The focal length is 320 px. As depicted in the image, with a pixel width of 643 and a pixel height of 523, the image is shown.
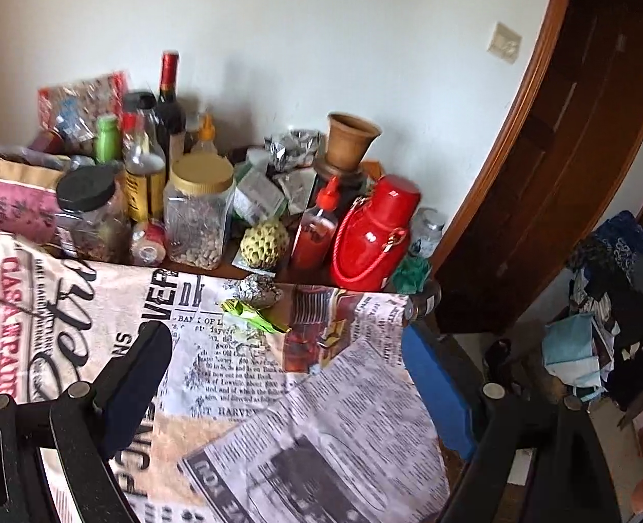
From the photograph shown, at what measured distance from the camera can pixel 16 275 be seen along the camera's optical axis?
11.25 inches

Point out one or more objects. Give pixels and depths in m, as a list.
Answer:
- green custard apple (263, 243): 0.462 m
- newspaper-print tablecloth (235, 397): 0.342 m
- clay pot (350, 140): 0.437 m
- crumpled foil ball (258, 292): 0.413 m
- green wrapper (253, 317): 0.379 m
- red flask (381, 238): 0.424 m

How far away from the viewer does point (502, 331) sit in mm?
1549

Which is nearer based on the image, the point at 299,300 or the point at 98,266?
the point at 98,266

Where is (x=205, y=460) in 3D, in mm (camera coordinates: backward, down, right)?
(-277, 219, -118)

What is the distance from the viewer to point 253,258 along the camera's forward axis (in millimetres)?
459

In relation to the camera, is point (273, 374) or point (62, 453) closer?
point (62, 453)

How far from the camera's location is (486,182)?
0.803 metres

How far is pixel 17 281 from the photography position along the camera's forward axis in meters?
0.288

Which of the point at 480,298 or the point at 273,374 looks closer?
the point at 273,374

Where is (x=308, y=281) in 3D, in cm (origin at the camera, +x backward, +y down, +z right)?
(-51.1, 3.3, -2.0)

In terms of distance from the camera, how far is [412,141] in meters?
0.704

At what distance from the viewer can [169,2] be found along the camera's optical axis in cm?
39.1

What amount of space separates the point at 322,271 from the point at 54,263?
423 millimetres

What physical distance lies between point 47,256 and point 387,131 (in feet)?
2.335

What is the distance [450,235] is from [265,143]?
63.6 centimetres

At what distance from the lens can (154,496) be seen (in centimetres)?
22.6

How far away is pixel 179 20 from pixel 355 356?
0.669m
